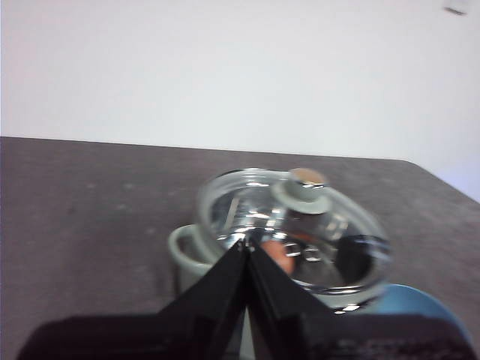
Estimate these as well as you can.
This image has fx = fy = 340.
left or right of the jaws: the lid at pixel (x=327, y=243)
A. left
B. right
B
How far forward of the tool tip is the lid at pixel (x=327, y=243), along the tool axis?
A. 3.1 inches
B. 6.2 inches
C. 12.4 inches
C
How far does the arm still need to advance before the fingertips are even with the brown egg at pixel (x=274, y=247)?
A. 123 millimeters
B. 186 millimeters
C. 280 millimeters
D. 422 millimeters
C
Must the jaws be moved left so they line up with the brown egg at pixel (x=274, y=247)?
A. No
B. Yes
A
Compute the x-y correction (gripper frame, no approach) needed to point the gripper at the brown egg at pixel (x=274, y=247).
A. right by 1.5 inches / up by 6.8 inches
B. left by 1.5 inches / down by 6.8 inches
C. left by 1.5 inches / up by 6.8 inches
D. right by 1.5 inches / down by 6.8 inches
D
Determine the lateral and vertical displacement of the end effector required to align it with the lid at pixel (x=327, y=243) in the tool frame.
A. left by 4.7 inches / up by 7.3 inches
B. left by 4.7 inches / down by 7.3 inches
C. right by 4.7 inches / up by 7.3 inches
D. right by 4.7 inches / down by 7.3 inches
D
